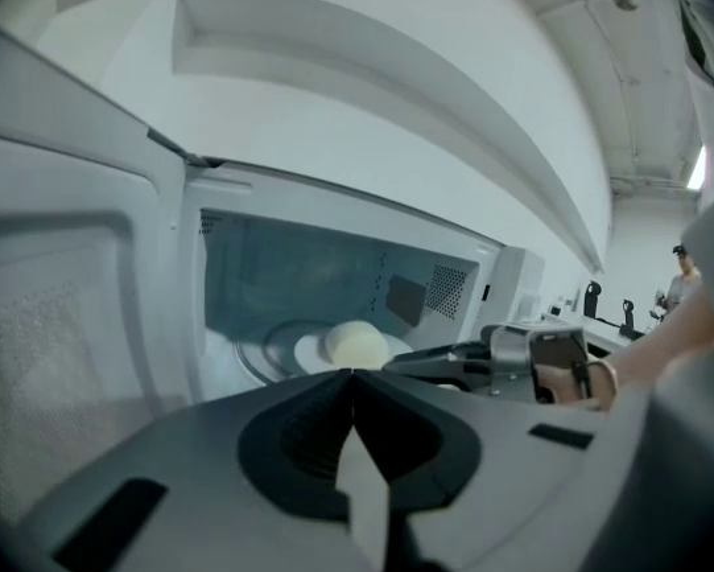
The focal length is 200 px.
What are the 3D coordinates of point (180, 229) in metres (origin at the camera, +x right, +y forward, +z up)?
(-0.110, 0.097, 0.034)

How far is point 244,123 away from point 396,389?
53.2 centimetres

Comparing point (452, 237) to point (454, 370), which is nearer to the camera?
point (454, 370)

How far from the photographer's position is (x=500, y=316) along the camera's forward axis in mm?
228

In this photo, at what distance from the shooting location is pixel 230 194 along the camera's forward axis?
0.106 meters

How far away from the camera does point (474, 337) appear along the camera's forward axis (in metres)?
0.248

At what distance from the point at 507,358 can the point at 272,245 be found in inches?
14.94

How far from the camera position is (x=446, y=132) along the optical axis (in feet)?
1.651

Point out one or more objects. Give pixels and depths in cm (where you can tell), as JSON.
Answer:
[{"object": "pale round bun", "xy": [358, 344], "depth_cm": 22.1}, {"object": "white plate", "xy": [306, 354]}, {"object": "person", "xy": [681, 282]}]

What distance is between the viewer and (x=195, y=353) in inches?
5.28

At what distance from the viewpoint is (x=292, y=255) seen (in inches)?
14.86

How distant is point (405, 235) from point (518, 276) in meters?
0.170

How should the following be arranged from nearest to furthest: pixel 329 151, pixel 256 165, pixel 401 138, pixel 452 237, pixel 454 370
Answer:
pixel 256 165
pixel 454 370
pixel 452 237
pixel 329 151
pixel 401 138

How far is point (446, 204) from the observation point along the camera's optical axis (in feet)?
1.878

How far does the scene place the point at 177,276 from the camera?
10.3 centimetres

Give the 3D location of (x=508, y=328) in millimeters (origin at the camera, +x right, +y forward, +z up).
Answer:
(124, 139, -36)

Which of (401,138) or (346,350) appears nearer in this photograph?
(346,350)

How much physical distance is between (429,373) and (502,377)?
0.202 feet
